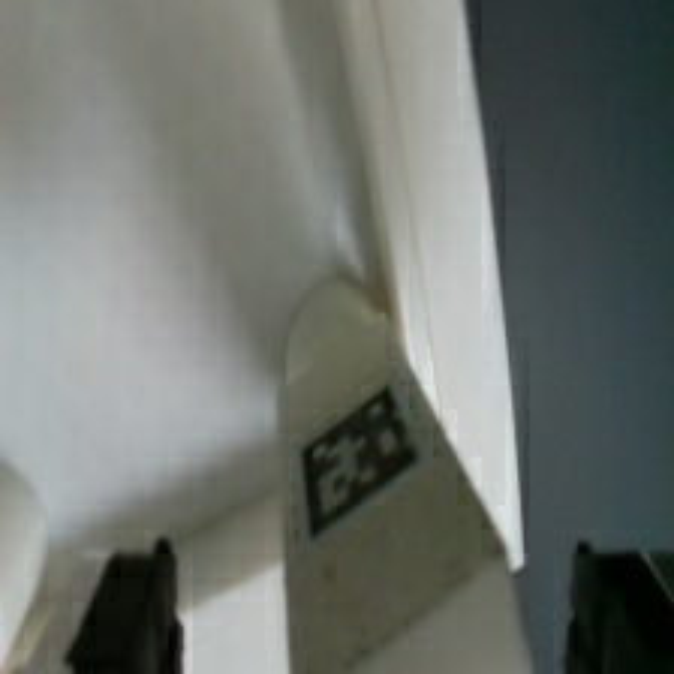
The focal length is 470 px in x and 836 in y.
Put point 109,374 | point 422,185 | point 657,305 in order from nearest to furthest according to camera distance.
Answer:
point 422,185 < point 109,374 < point 657,305

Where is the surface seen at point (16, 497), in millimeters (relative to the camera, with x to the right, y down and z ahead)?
(-98, 28, 144)

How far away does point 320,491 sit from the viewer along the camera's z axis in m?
0.10

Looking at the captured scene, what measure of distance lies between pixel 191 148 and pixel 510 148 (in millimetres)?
98

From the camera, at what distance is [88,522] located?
15.1cm

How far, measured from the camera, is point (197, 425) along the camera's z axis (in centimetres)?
15.0

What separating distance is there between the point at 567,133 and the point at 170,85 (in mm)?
122

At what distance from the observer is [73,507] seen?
0.15 metres

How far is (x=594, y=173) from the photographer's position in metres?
0.16

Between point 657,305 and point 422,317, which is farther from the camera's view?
point 657,305

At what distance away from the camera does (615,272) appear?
16.5cm

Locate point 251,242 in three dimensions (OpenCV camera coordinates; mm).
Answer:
(-27, -15, 142)

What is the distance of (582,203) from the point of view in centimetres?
15.9

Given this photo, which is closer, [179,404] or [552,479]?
[179,404]

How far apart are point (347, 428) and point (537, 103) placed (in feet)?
0.30

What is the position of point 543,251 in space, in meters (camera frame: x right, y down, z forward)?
(0.067, -0.015, 0.160)

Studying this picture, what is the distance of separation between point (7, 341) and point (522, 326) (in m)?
0.16

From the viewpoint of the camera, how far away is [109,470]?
0.15 meters

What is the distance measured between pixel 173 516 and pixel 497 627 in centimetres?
11.2

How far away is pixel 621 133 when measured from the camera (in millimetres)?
156

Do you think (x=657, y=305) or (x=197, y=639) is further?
(x=657, y=305)

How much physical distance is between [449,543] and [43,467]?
12.9 centimetres

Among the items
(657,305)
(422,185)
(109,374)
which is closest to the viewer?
(422,185)
